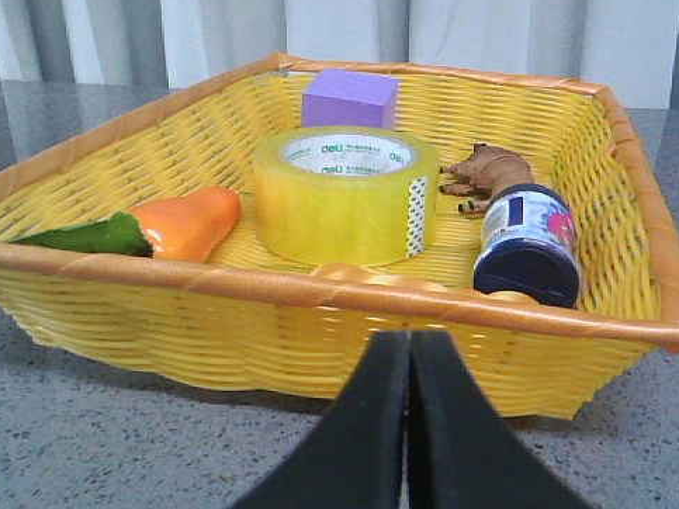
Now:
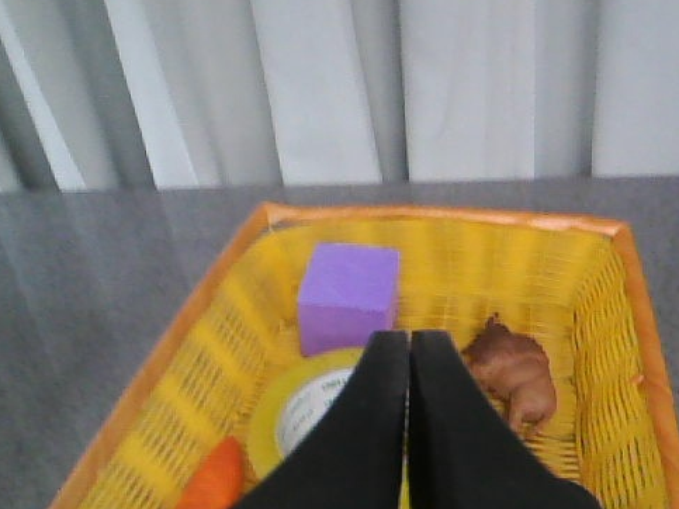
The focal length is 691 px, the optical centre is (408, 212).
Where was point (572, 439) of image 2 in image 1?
hidden
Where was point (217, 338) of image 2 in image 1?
[224, 118]
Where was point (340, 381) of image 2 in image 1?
[337, 145]
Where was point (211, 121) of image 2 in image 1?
[229, 32]
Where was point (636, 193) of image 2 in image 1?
hidden
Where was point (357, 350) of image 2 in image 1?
[356, 127]
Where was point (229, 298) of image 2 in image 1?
[238, 99]
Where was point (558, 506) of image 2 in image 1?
on the gripper
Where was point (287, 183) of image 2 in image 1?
hidden
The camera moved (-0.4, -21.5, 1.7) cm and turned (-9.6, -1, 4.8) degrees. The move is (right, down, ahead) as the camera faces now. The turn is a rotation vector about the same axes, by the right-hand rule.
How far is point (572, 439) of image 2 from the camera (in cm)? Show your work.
Match in image 1: hidden, so can't triangulate
Estimated depth ≈ 42.0 cm
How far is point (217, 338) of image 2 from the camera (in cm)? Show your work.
Match in image 1: (224, 118)
Lens distortion: small
With the camera's turn undone = (224, 118) rotated by (9.6, 1, -4.8) degrees = (218, 13)
Shift in y = 13 - 338 = -325 px
Pixels from centre = 13 - 212 = -199 px
Depth = (focal length · move down - pixels from centre · move ahead) / shift = (691 · (-21.5) - (-199) · 1.7) / (-325) = (-14856.5 - (-338.3)) / (-325) = -14518.2 / (-325) = 44.7 cm
